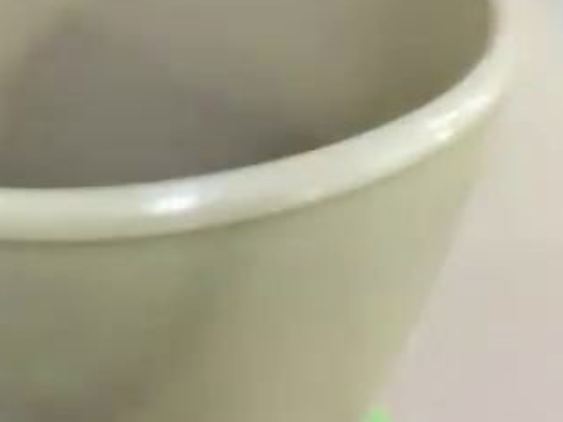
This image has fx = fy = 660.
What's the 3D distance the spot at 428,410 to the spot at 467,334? ~6.0 cm
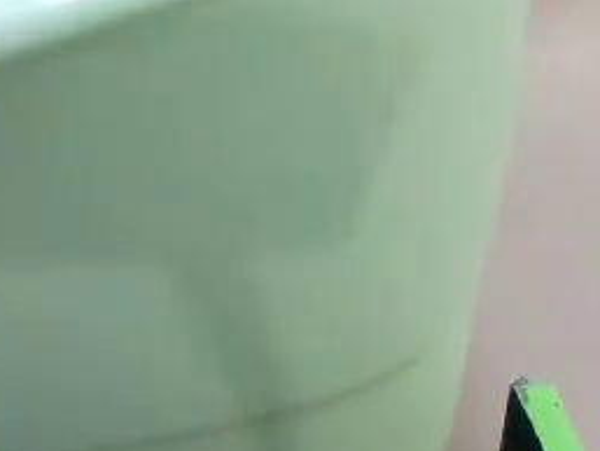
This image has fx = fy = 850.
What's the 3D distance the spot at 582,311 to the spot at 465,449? ~4.6 cm
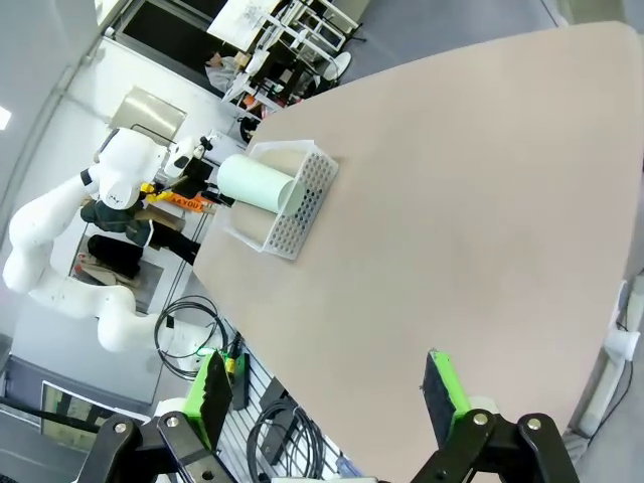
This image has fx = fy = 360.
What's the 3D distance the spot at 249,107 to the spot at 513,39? ~329.4 cm
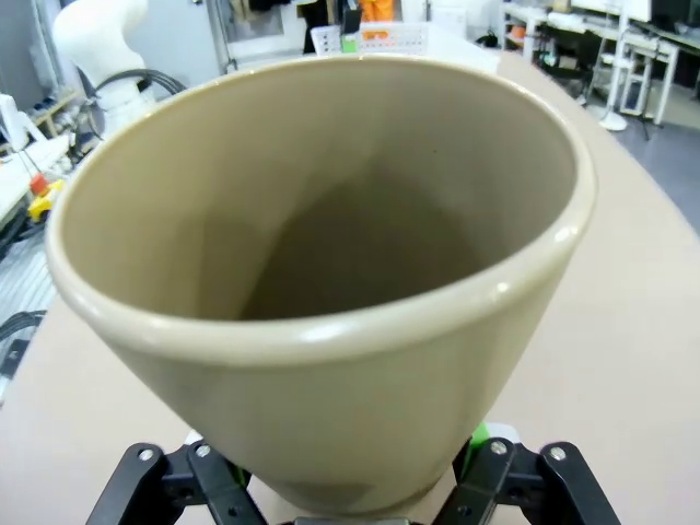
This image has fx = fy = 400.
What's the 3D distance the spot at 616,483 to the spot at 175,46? ~445.3 cm
